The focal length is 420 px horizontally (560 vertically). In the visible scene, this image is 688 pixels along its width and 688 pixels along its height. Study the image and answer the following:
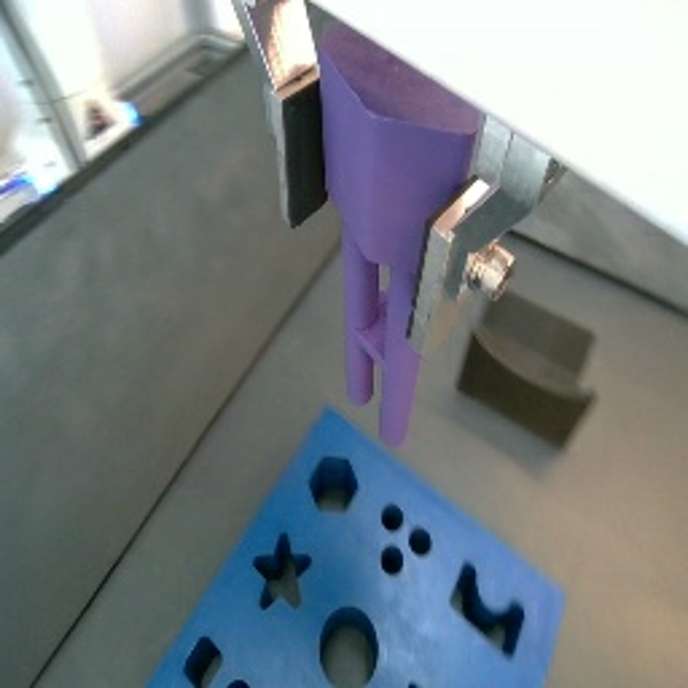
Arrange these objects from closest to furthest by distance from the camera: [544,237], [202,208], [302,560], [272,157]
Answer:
[302,560]
[202,208]
[272,157]
[544,237]

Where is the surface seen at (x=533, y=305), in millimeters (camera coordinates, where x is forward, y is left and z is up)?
(483, -228, 36)

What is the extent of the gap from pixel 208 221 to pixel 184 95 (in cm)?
11.2

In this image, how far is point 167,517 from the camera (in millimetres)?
405

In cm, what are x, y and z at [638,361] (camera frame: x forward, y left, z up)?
(48.8, -35.4, -1.3)

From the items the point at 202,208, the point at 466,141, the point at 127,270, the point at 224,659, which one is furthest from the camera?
the point at 202,208

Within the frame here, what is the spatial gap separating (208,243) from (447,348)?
0.29m

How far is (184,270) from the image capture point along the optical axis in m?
0.44

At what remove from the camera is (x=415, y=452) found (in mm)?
436

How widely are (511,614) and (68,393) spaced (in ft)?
1.30

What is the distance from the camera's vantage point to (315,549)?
34.0cm

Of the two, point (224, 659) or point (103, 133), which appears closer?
point (224, 659)

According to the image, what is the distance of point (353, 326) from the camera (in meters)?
0.21

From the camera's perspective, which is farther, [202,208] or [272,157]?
[272,157]

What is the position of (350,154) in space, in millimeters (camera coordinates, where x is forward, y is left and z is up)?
(133, -5, 46)

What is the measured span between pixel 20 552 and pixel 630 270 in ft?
2.27

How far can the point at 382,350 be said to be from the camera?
0.20 meters

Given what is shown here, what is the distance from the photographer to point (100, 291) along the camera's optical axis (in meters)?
0.39

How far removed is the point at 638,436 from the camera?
1.447 ft

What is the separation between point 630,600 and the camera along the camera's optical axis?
364 mm

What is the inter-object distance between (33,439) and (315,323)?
11.67 inches

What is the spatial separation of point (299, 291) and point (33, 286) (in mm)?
278
